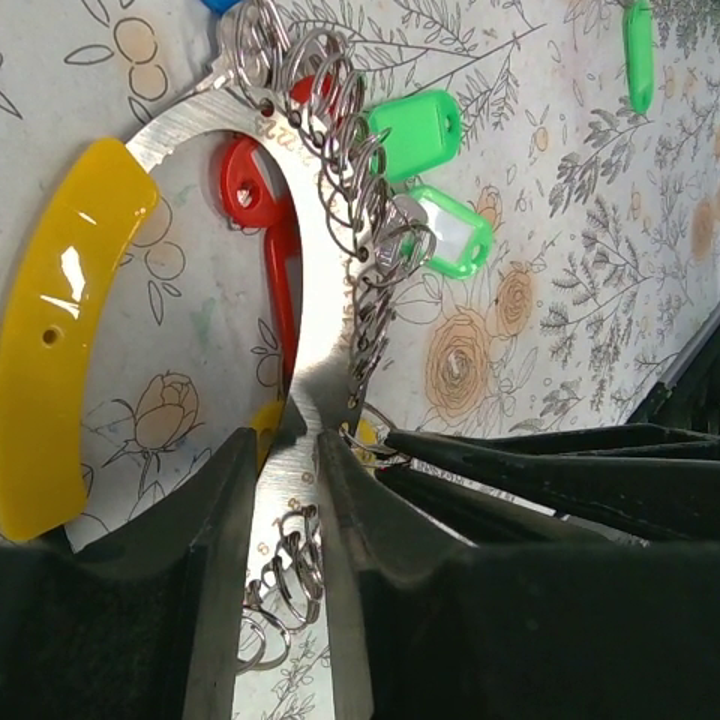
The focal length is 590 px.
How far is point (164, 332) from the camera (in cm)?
13.4
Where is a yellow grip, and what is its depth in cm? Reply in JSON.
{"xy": [105, 195], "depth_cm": 11.4}
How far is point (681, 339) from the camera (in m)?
0.363
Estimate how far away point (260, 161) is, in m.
0.140
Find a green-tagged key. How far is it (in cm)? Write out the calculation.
Location: (422, 120)
Edges: (408, 97), (429, 169)
Size in pixels = sqrt((429 - 408)^2 + (169 - 97)^2) = 75 px
Real size ≈ 2.2 cm
Distance from the camera = focal length * real size / size in pixels = 590 * 2.2 / 75 = 17.3 cm
